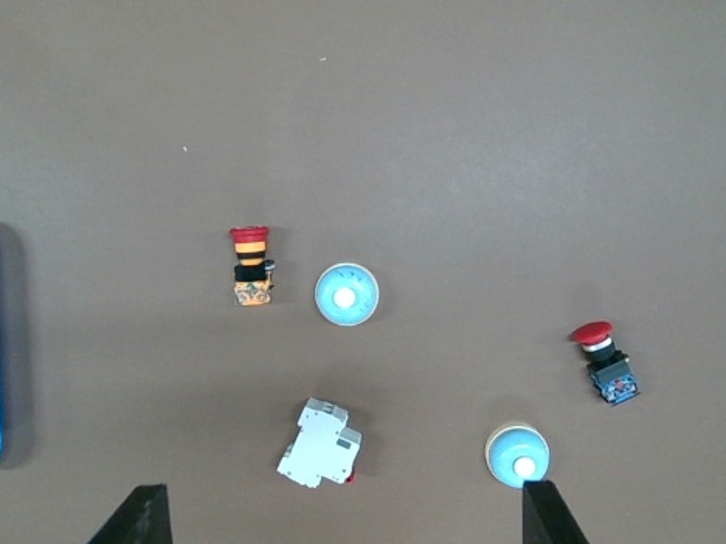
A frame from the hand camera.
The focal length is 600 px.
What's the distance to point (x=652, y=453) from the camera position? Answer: 608 millimetres
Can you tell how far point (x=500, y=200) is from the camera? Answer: 600 millimetres
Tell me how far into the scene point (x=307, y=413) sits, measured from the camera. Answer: 593 millimetres
